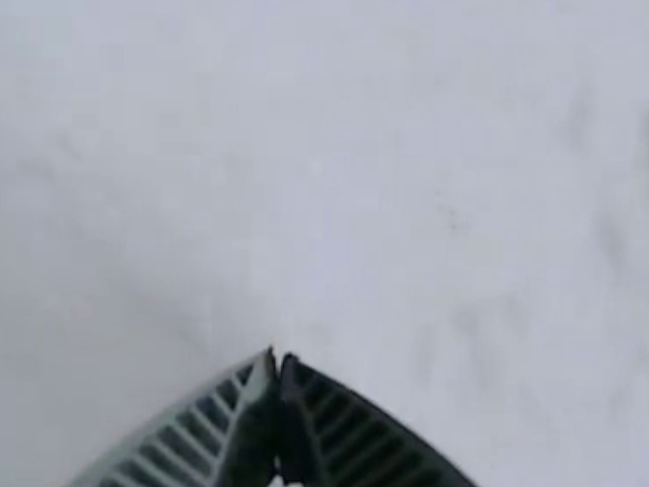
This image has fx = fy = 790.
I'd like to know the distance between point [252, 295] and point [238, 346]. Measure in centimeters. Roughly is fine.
1 cm
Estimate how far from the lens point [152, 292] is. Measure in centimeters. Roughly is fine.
13 cm
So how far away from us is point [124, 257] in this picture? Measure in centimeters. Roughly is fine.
13 cm
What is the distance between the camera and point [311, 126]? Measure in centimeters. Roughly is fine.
12 cm
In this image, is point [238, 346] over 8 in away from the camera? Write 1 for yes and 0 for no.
0
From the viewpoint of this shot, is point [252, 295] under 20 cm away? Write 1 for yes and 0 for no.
1
